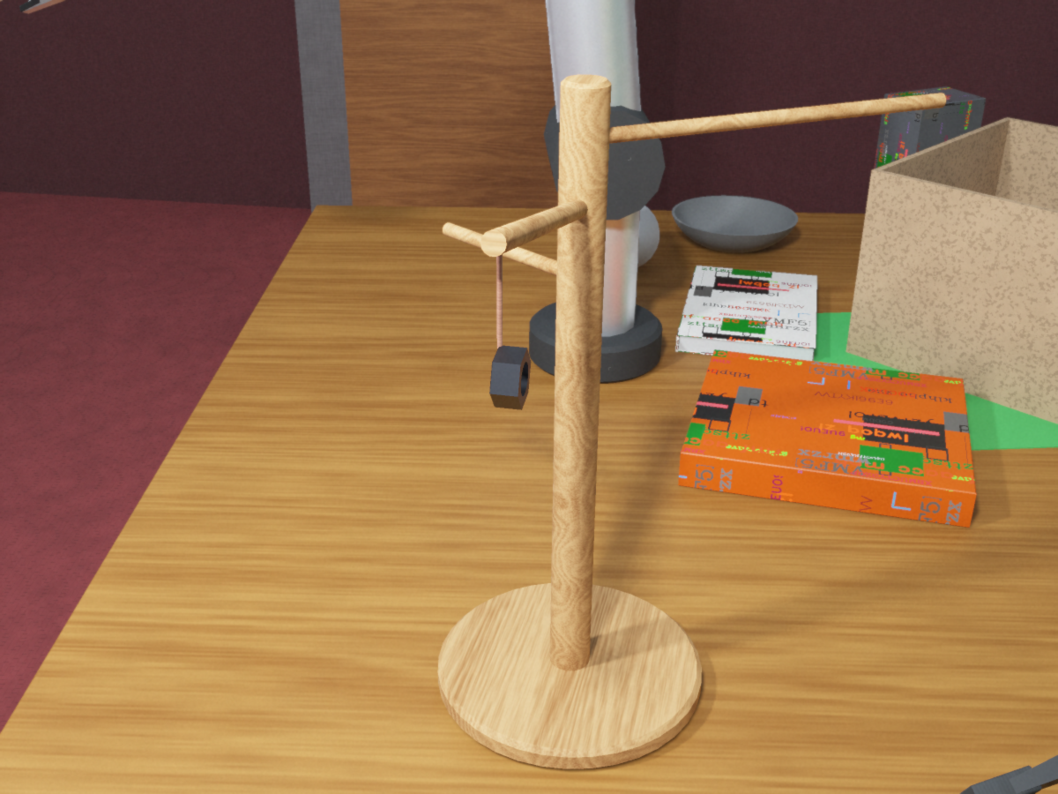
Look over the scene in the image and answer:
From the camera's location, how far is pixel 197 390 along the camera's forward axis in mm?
2550

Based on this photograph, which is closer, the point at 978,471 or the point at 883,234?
the point at 978,471

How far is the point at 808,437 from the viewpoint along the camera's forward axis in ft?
2.90

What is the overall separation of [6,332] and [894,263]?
2.37 m

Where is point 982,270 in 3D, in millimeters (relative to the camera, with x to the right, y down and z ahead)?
(370, -103, 968)

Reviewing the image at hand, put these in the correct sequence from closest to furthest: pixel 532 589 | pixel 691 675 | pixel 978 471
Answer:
pixel 691 675
pixel 532 589
pixel 978 471

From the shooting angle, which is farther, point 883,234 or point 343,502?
point 883,234

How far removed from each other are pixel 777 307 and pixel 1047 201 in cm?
29.5

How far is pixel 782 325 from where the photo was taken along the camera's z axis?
1098 mm

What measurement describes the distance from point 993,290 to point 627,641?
0.48m

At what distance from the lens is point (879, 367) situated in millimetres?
1058

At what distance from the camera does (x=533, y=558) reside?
79.4 cm

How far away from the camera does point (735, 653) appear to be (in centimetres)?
70.8

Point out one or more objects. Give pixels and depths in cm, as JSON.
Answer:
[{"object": "box", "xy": [832, 438], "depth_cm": 88.3}, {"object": "nut", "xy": [510, 377], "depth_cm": 41.1}]

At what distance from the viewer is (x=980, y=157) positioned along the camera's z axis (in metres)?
1.15

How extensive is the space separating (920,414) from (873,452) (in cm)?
7.9

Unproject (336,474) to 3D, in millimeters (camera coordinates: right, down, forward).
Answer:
(-144, 58, 889)

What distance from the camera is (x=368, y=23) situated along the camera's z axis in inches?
100.69
